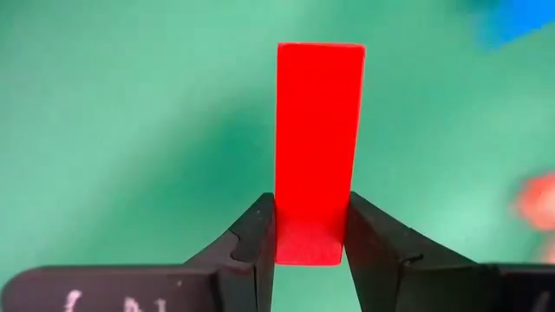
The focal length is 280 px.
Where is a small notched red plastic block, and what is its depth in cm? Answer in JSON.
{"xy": [321, 68], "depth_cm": 7.9}
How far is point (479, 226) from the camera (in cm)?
21.9
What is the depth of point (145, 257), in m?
0.14
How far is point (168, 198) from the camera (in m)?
0.15
